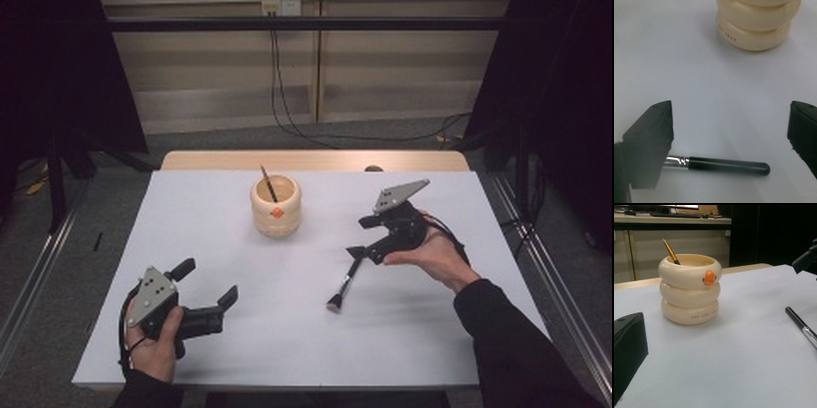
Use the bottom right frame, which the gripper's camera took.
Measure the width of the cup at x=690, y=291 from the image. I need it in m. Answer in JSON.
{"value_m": 0.10}

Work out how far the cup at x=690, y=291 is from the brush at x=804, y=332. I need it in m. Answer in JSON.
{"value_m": 0.20}

